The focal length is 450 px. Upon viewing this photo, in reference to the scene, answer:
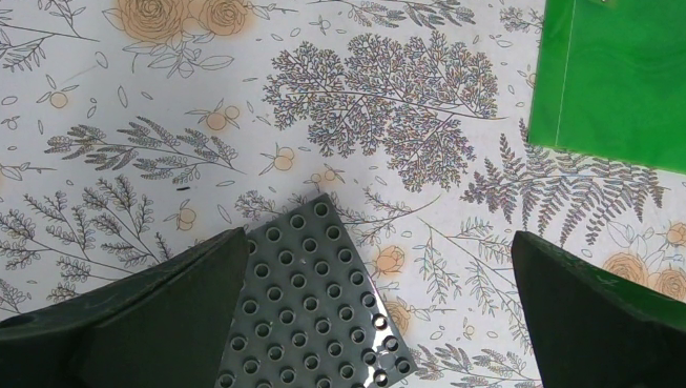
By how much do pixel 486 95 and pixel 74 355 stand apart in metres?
0.283

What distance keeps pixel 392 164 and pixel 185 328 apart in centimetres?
20.6

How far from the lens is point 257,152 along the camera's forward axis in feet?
0.943

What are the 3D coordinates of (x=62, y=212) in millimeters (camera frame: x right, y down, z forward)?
(-163, 11, 279)

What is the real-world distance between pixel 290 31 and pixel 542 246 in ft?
0.735

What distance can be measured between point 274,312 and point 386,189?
4.05 inches

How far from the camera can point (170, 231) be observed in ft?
0.930

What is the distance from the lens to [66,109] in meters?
0.278

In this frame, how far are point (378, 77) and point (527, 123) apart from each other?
0.109m

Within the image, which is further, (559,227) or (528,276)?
(559,227)

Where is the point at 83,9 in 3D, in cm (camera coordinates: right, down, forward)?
(-15.3, -10.9, 27.9)

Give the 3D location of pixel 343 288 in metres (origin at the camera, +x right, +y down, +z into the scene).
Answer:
(0.001, 0.059, 0.284)

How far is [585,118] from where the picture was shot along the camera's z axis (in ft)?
0.998

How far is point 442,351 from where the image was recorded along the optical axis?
29.8 centimetres

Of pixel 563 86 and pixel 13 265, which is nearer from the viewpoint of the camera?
pixel 13 265

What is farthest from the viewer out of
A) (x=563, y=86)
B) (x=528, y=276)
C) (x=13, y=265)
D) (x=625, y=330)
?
(x=563, y=86)

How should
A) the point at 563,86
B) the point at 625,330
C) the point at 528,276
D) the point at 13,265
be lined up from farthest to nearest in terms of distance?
the point at 563,86, the point at 13,265, the point at 528,276, the point at 625,330

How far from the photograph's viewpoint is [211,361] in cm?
12.4

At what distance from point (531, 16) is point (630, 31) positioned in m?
0.078

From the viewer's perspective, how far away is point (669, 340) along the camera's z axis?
6.4 cm

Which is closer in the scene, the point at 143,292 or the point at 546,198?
the point at 143,292

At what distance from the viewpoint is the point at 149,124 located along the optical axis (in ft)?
0.925

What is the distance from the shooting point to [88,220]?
0.280 m
